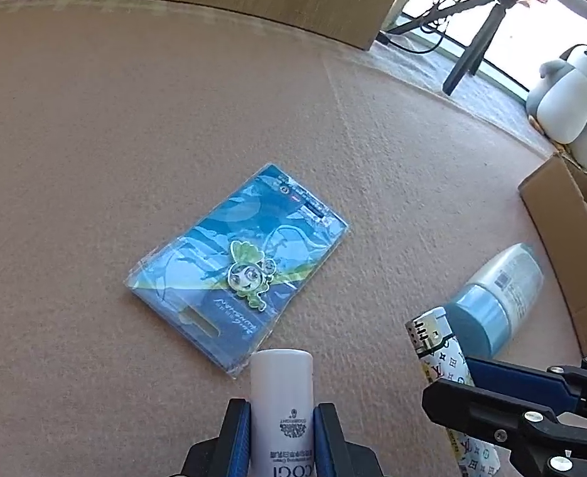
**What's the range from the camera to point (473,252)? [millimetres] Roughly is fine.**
Approx. 262 millimetres.

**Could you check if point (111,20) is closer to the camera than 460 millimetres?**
Yep.

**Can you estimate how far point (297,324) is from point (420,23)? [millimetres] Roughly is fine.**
Approx. 483 millimetres.

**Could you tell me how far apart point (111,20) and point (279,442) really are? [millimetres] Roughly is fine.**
Approx. 337 millimetres.

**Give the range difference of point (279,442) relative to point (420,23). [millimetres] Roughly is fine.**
Approx. -362 millimetres.

